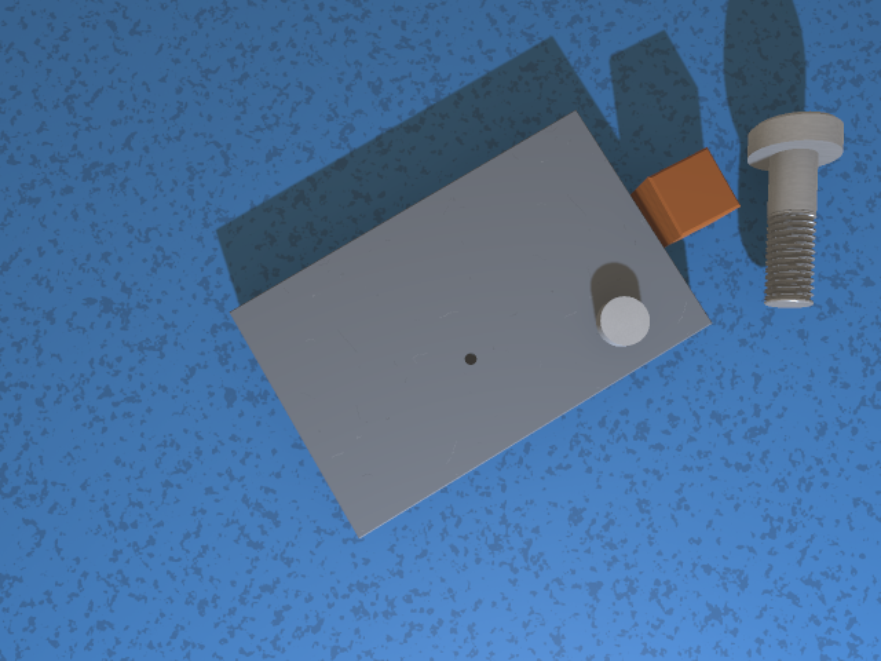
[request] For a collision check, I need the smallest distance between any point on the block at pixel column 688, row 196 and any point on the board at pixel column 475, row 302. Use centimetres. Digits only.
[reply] 0.5
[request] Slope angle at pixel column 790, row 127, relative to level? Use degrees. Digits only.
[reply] 34
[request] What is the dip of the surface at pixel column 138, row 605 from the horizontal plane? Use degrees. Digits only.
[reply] 0
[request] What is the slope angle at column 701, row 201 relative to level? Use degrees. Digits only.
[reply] 0
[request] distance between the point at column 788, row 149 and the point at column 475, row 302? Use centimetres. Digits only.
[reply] 15.5
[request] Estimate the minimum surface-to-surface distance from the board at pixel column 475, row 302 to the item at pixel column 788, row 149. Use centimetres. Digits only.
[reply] 2.7
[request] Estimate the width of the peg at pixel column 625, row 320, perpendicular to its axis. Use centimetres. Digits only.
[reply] 2.1
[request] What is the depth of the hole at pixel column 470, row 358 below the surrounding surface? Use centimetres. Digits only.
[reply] 1.0
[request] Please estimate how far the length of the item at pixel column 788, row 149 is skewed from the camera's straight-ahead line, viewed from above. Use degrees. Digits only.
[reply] 4
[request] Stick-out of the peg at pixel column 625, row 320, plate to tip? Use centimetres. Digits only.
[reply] 0.7
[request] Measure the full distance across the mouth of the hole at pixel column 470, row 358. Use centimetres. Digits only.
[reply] 0.5
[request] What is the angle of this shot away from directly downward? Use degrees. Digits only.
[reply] 5
